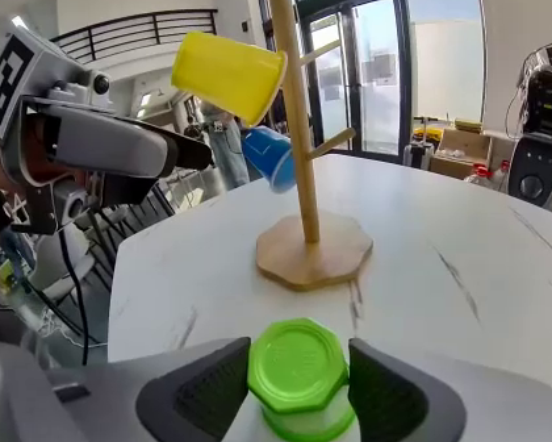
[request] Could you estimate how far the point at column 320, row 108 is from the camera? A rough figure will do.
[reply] 317cm
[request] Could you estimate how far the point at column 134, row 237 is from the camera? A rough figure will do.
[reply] 43cm
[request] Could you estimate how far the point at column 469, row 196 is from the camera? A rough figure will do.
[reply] 29cm
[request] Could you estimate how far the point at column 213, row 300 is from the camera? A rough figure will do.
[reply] 22cm
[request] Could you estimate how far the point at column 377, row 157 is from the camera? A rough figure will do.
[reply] 281cm
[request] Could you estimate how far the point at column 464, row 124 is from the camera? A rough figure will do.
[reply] 133cm
